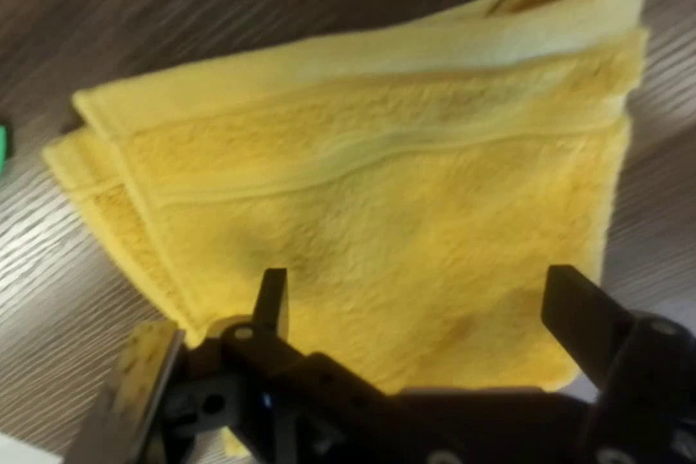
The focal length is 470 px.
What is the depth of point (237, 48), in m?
0.14
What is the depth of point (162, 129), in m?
0.14
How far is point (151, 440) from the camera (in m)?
0.09
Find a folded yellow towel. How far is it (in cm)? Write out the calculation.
Position in the image: (378, 186)
Opposite edges: (67, 195), (615, 195)
Apparent size = 615 − 67 = 548 px
Actual size ≈ 17.9 cm
Depth = focal length × actual size ÷ apparent size = 470 × 17.9 ÷ 548 = 15.4 cm
